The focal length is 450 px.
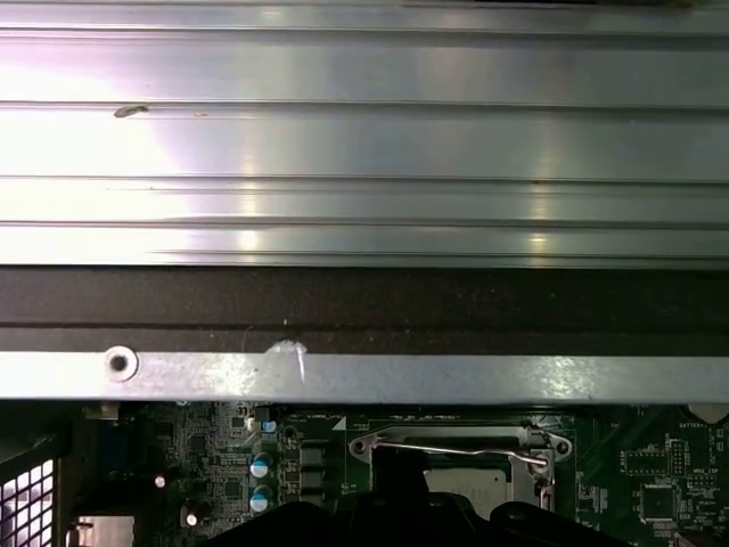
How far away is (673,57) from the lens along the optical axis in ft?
0.762

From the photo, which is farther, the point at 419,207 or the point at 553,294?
the point at 419,207

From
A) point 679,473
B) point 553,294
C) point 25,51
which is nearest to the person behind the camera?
point 553,294

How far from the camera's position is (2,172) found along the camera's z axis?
23.6cm

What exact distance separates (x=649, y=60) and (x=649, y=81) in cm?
1.1

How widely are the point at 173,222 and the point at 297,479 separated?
146 mm

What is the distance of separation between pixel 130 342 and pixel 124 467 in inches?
7.05

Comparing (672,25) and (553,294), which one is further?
(672,25)

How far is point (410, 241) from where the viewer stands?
242 mm

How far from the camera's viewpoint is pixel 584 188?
0.238 metres

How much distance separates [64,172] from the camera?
23.7 cm

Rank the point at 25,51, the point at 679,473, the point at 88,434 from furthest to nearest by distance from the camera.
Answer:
the point at 25,51, the point at 679,473, the point at 88,434

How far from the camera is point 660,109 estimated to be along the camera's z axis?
0.764 ft

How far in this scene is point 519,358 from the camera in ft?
0.201

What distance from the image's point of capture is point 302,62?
0.233 meters

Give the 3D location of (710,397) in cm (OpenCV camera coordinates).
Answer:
(4.8, 1.6, 6.2)

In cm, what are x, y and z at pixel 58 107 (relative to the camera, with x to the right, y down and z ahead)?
(-16.0, -9.0, 23.3)

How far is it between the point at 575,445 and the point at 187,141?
245 mm

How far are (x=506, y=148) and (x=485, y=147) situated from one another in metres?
0.011

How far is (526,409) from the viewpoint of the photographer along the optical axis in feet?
0.683

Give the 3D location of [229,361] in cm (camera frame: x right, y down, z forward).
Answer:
(-1.8, 1.1, 6.1)

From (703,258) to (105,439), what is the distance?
0.310 meters
